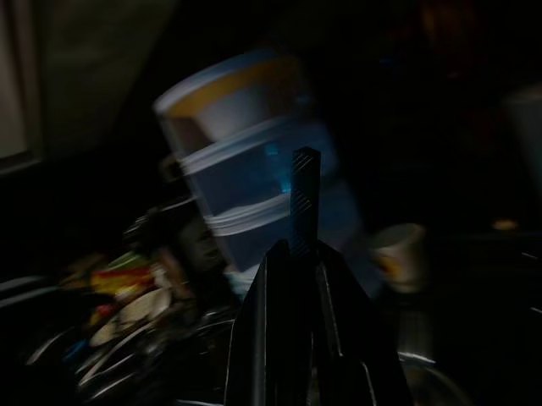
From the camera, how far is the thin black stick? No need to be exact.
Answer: 0.09m.
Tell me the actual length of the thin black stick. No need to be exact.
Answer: It's 0.03m long.
